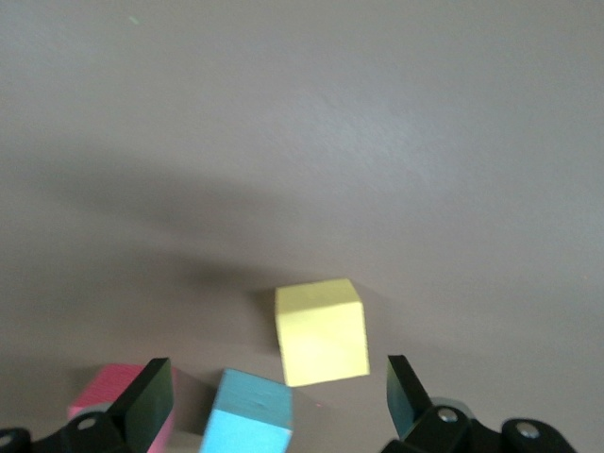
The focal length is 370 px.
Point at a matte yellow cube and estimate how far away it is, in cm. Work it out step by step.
Location: (319, 316)
Edges: (314, 283), (329, 380)
Apparent span = sqrt((329 - 314)**2 + (380 - 283)**2) = 98 px
True span ~ 7.6 cm
Distance from the camera = focal length * true span / apparent span = 370 * 7.6 / 98 = 28.7 cm
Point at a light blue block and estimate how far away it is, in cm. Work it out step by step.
Location: (250, 417)
Edges: (212, 409), (291, 432)
Apparent span = sqrt((291 - 212)**2 + (432 - 409)**2) = 82 px
True span ~ 6.3 cm
Distance from the camera = focal length * true span / apparent span = 370 * 6.3 / 82 = 28.4 cm
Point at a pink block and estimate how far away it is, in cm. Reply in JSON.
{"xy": [116, 377], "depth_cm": 29.9}
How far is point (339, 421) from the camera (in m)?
0.341
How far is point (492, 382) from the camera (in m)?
0.344
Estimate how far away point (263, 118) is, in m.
0.288
